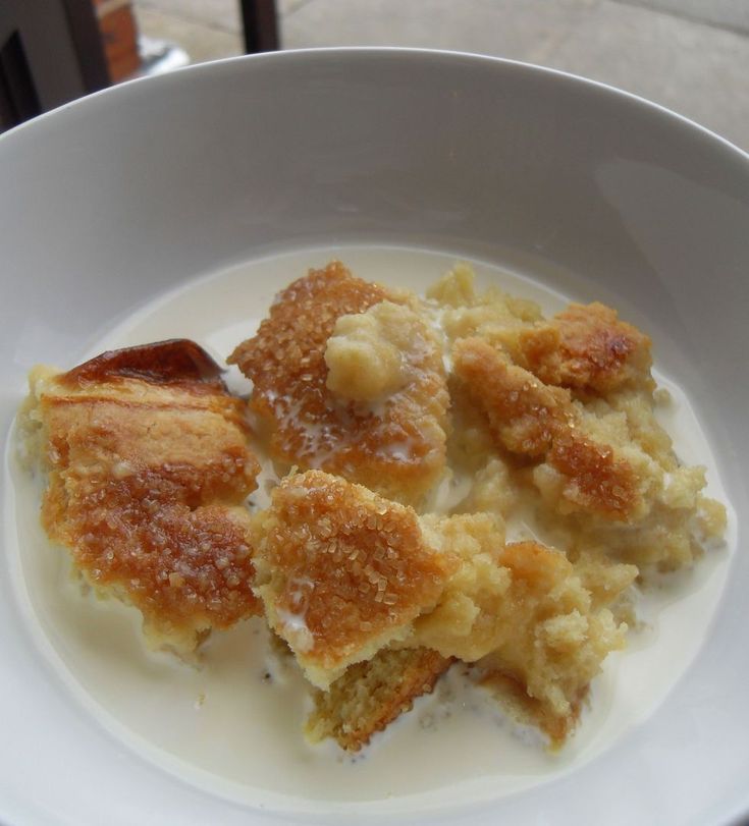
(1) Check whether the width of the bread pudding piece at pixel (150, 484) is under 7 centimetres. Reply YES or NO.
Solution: YES
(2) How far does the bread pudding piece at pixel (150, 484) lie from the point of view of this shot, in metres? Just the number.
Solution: 0.237
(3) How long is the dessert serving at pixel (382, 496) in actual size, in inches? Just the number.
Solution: 5.1
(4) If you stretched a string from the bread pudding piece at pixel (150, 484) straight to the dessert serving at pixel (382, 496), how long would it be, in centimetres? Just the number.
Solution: 4.3
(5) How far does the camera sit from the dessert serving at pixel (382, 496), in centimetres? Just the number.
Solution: 24.3
